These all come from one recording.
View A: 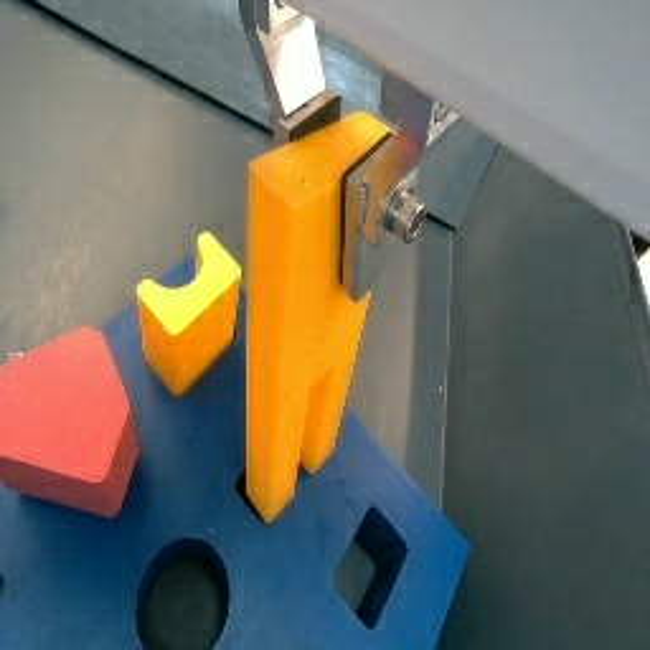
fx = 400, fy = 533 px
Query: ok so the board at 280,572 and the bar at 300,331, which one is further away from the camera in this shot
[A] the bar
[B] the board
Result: [B] the board
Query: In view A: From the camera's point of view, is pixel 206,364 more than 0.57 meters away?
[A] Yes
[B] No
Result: [B] No
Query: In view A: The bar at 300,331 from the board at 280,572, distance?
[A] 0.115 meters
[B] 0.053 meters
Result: [A] 0.115 meters
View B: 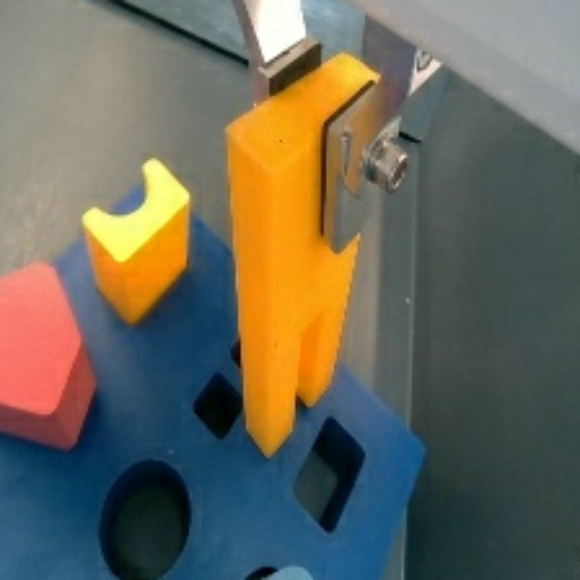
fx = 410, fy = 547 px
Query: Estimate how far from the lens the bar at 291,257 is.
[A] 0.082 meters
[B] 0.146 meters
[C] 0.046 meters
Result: [B] 0.146 meters
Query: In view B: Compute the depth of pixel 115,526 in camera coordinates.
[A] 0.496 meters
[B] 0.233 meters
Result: [B] 0.233 meters
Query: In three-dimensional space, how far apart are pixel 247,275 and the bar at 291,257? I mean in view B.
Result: 0.018 meters
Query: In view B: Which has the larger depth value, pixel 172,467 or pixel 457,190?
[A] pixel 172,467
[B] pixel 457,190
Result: [B] pixel 457,190
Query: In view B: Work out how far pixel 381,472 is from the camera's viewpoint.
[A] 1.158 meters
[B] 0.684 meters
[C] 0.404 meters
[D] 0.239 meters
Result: [D] 0.239 meters
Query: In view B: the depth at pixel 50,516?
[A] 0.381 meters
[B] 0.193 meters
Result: [B] 0.193 meters
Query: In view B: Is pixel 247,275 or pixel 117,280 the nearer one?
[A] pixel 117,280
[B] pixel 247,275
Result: [B] pixel 247,275
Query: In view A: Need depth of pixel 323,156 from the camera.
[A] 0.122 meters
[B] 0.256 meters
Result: [A] 0.122 meters
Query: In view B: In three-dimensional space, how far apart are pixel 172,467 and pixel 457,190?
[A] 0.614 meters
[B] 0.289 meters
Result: [B] 0.289 meters
